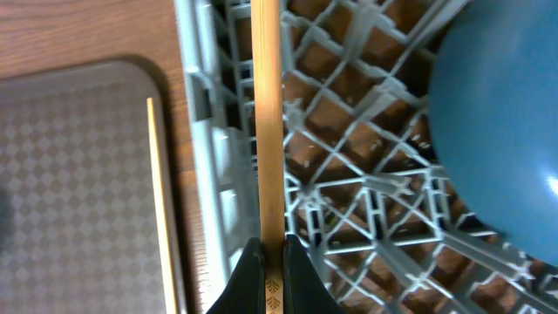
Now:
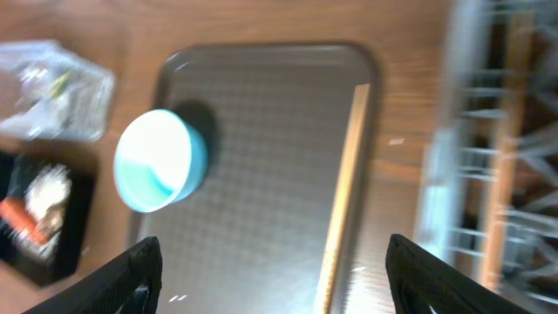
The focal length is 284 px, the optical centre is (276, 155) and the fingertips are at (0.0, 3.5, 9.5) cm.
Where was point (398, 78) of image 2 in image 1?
[181, 83]
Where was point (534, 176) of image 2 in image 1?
[312, 146]
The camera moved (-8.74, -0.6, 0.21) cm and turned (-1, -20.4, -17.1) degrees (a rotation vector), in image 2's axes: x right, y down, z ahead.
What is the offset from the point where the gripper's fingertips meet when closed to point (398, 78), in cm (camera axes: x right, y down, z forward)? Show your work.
Match in image 1: (181, 83)
Lens distortion: small
Without the rotation = (181, 83) rotated by (1, 20.4, 17.1) degrees = (309, 71)
Shift in x = 309 − 398 = -89 px
Pixels from centre = 309 − 276 = 33 px
Depth = (focal length × move right − pixels from centre × move ahead) / shift = (284 × (-8.74) − 33 × 0.21) / (-89) = (-2482.16 − 6.93) / (-89) = -2489.09 / (-89) = 28.0 cm
Right of the camera = (x − centre x) × depth / focal length = (398 − 276) × 28.0 / 284 = 12.0 cm
Down from the camera = (y − centre y) × depth / focal length = (78 − 155) × 28.0 / 284 = -7.6 cm
Offset = (right, down, depth) − fingertips = (12.0, -7.6, 28.0) − (0.0, 3.5, 9.5) = (12.0, -11.1, 18.5) cm
If I closed now, would that point be between the fingertips? no
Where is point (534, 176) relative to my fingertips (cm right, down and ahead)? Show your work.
Match in image 1: (312, 146)
Lens distortion: small
Without the rotation = (312, 146) rotated by (1, 20.4, 17.1) degrees = (425, 168)
Shift in x = 425 − 534 = -109 px
Pixels from centre = 425 − 276 = 149 px
Depth = (focal length × move right − pixels from centre × move ahead) / shift = (284 × (-8.74) − 149 × 0.21) / (-109) = (-2482.16 − 31.29) / (-109) = -2513.45 / (-109) = 23.1 cm
Right of the camera ≈ 21.3 cm
Down from the camera ≈ 1.7 cm
Offset = (right, down, depth) − fingertips = (21.3, 1.7, 23.1) − (0.0, 3.5, 9.5) = (21.3, -1.8, 13.6) cm
If I closed now, would that point be between the fingertips? no
